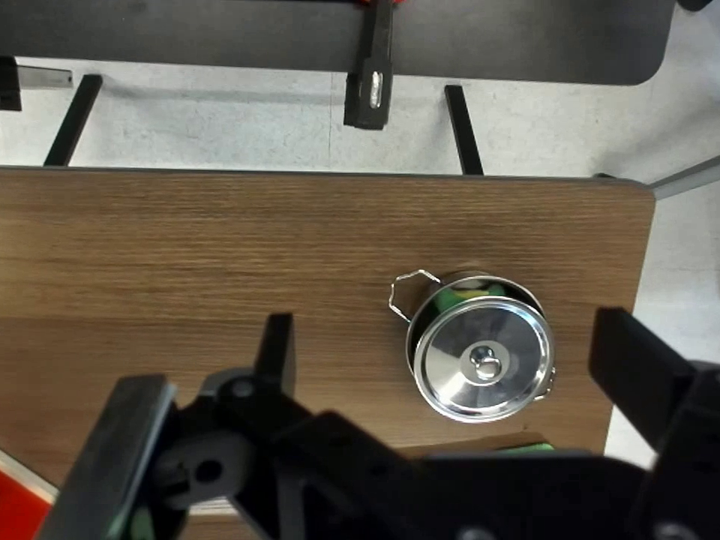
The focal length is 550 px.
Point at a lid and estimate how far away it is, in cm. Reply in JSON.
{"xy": [484, 349], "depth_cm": 37.7}
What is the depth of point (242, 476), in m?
0.117
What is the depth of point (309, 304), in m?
0.401
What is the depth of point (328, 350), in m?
0.413
